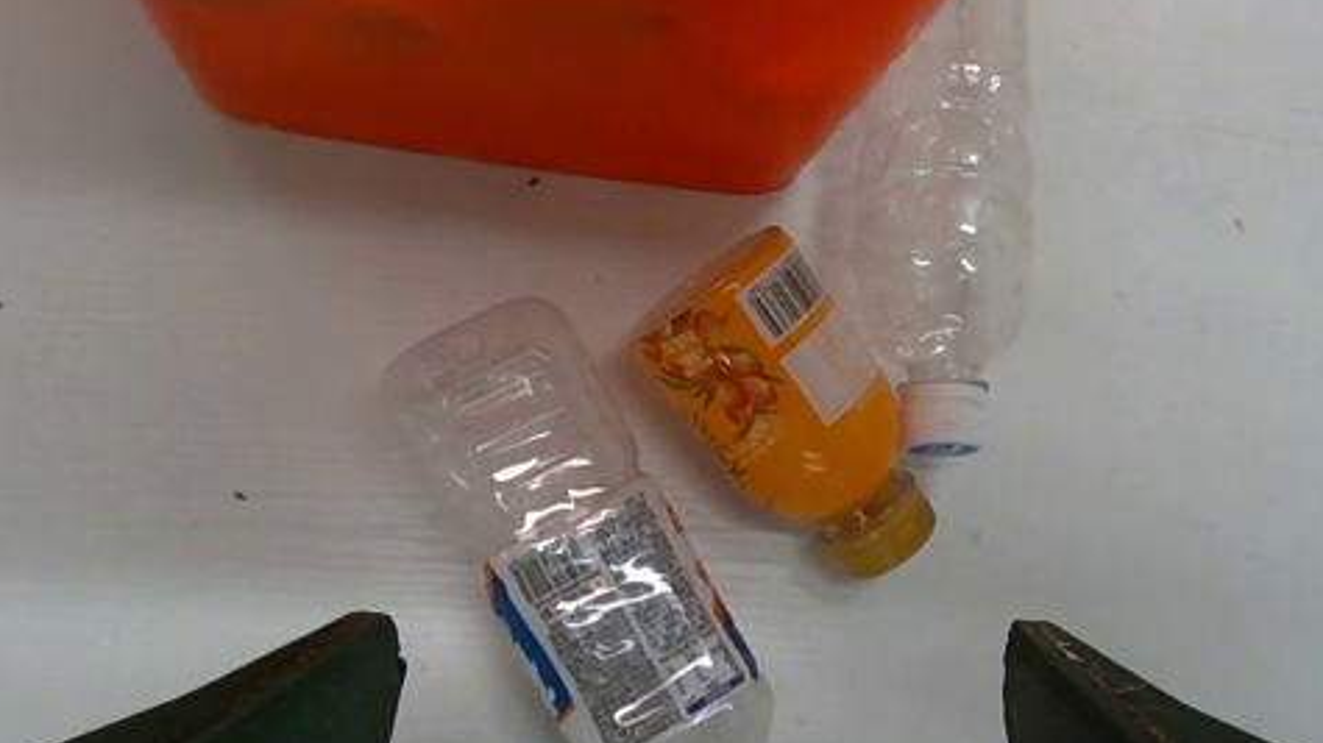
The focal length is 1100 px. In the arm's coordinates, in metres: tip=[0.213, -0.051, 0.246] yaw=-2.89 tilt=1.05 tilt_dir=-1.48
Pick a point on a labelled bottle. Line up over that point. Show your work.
Labelled bottle: pixel (603, 596)
Going straight down, the gripper lands at: (561, 661)
Offset right in the picture ≈ 0.012 m
Offset up in the picture ≈ 0.019 m
Picture right, in the arm's axes = (cos(yaw), sin(yaw)) = (cos(-2.89), sin(-2.89)) = (-0.969, -0.249)
Picture up, in the arm's axes = (-sin(yaw), cos(yaw)) = (0.249, -0.969)
Move = offset right × picture right + offset up × picture up = 0.012 × (-0.969, -0.249) + 0.019 × (0.249, -0.969) = (-0.007, -0.021) m
New position = tip + move = (0.213, -0.051) + (-0.007, -0.021) = (0.206, -0.072) m
Length of the move = √((-0.007)² + (-0.021)²) = 0.022 m
Lined up before the move (within 0.02 m)? 0.022 ≥ 0.02, so no
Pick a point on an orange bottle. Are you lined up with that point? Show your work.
Orange bottle: pixel (758, 357)
Going straight down, the gripper lands at: (561, 661)
Offset right in the picture ≈ 0.058 m
Offset up in the picture ≈ 0.093 m
Picture right, in the arm's axes = (cos(yaw), sin(yaw)) = (cos(-2.89), sin(-2.89)) = (-0.969, -0.249)
Picture up, in the arm's axes = (-sin(yaw), cos(yaw)) = (0.249, -0.969)
Move = offset right × picture right + offset up × picture up = 0.058 × (-0.969, -0.249) + 0.093 × (0.249, -0.969) = (-0.033, -0.105) m
New position = tip + move = (0.213, -0.051) + (-0.033, -0.105) = (0.180, -0.156) m
Length of the move = √((-0.033)² + (-0.105)²) = 0.110 m
Lined up (within 0.02 m)? 0.110 ≥ 0.02, so no
